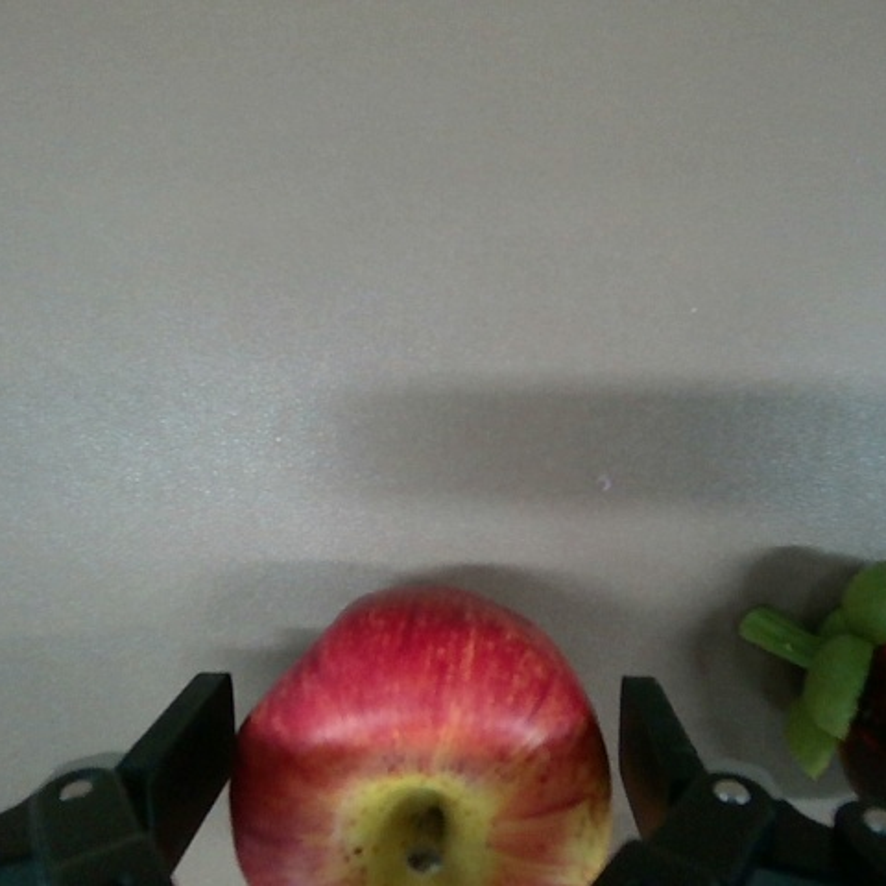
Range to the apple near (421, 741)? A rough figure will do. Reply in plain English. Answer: Depth: 12 cm.
